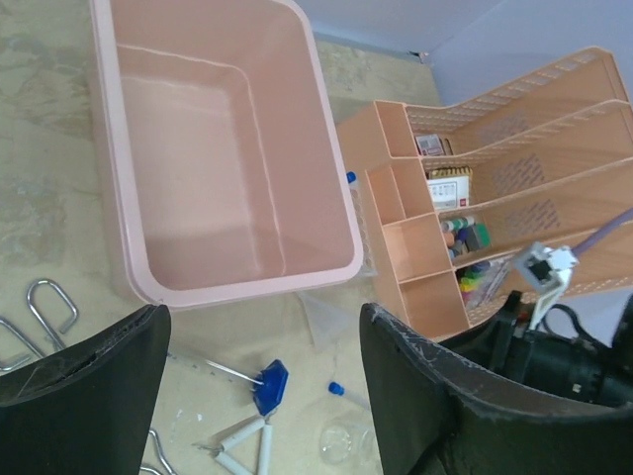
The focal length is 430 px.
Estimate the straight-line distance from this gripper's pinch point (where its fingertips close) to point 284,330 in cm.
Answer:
36.0

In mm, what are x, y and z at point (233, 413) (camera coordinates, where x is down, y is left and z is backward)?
(182, 86, -431)

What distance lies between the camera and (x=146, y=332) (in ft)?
0.386

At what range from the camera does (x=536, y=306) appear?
1.335ft

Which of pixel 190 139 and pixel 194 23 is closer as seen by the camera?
pixel 194 23

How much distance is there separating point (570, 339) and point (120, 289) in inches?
16.70

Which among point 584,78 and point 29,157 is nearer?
point 29,157

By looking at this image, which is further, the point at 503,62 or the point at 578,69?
the point at 503,62

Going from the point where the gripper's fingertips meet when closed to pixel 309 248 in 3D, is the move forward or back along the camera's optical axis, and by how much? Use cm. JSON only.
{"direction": "forward", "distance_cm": 29.1}

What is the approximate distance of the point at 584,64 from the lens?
656mm

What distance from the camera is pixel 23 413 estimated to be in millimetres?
61

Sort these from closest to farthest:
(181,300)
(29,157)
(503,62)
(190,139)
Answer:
(181,300) → (29,157) → (190,139) → (503,62)

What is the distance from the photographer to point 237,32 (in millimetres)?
438

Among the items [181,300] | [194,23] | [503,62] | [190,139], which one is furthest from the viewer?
[503,62]

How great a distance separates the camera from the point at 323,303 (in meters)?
0.545

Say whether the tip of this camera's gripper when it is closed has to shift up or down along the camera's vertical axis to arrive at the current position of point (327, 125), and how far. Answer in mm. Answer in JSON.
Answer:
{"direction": "up", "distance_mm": 135}

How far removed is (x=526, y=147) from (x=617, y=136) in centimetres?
12.3

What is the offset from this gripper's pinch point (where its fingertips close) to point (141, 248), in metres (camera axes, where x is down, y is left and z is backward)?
(-0.019, 0.096, -0.123)

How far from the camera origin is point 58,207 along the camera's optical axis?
373 millimetres

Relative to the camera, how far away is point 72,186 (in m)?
0.386

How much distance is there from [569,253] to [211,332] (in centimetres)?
35.6

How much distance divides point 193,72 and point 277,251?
0.225m

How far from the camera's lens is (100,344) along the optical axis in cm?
9.6

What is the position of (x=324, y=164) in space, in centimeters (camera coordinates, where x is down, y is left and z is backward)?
(-7.1, -0.7, -41.8)

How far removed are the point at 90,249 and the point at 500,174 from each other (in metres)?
0.665

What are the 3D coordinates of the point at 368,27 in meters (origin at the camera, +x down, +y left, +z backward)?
(-0.357, -0.086, -0.731)

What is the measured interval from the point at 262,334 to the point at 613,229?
53.8 cm
